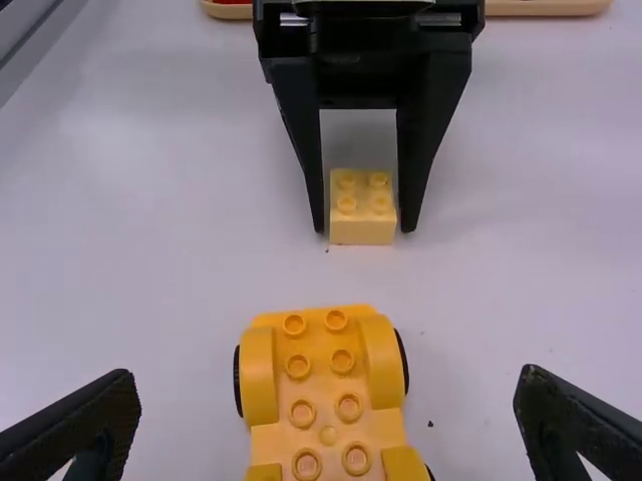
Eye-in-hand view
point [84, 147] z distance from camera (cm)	24.7
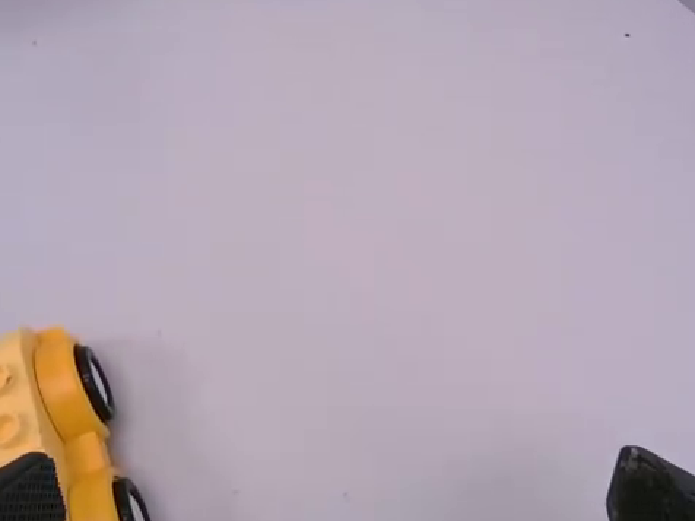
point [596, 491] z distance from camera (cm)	19.5
